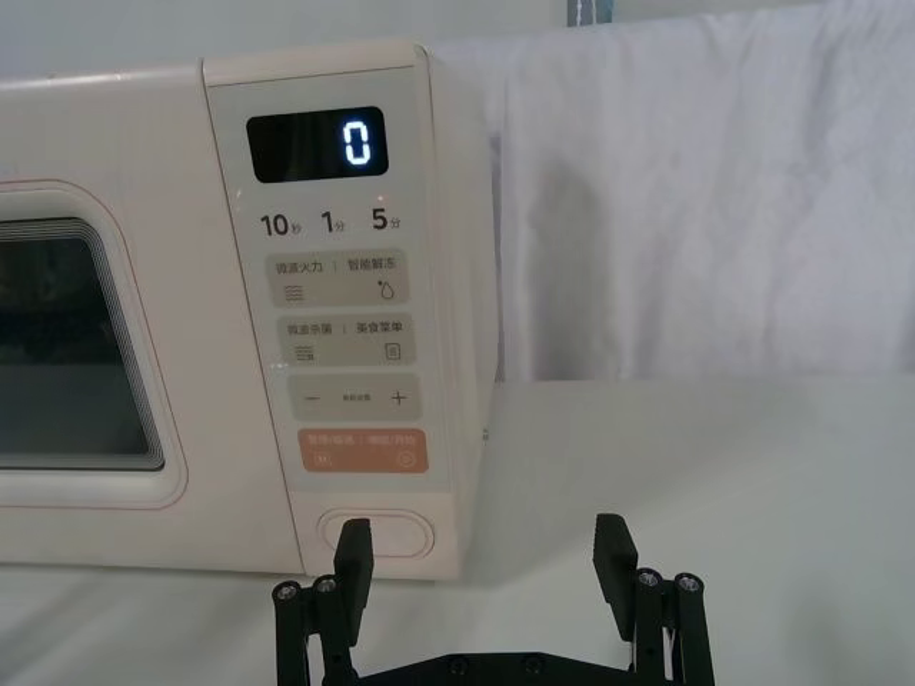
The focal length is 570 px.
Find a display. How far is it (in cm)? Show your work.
Pixel: (332, 143)
Edge pixels: (250, 151), (384, 140)
Apparent size = sqrt((384 - 250)^2 + (151 - 140)^2) = 134 px
True size ≈ 5.1 cm
Distance = focal length * true size / apparent size = 570 * 5.1 / 134 = 21.7 cm
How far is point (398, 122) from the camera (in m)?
0.20
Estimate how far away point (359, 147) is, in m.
0.20
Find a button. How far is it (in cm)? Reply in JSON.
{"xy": [402, 535], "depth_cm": 26.8}
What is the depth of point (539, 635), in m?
0.26
